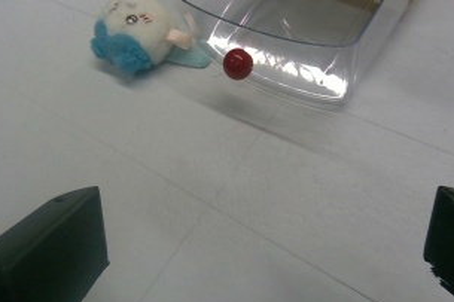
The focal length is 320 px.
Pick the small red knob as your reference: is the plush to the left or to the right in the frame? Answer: Left.
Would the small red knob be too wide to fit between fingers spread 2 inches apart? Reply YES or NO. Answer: NO.
